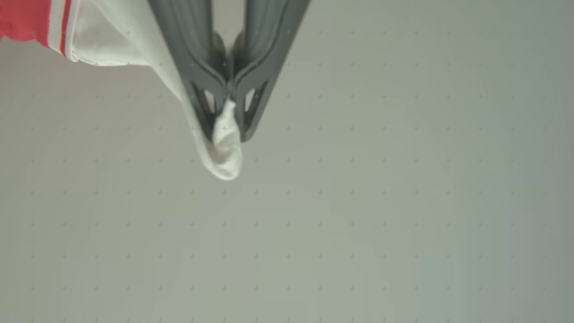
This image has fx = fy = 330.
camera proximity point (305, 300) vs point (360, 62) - Point (360, 62).
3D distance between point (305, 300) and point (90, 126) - 13.1 inches.
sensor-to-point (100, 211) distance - 14.1 inches.
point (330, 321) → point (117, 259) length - 10.9 inches.
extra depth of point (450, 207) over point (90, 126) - 2.4 inches.
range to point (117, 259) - 14.9 inches.
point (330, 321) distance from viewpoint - 16.8 inches.
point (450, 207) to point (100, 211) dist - 15.9 inches.
